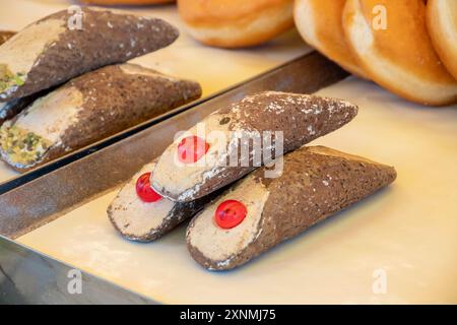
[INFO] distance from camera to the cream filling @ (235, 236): 686 millimeters
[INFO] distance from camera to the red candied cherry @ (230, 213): 692 millimeters
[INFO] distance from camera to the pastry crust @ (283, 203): 700 millimeters
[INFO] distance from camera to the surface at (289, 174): 715 millimeters
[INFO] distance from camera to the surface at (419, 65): 885 millimeters
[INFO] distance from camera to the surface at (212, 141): 700 millimeters
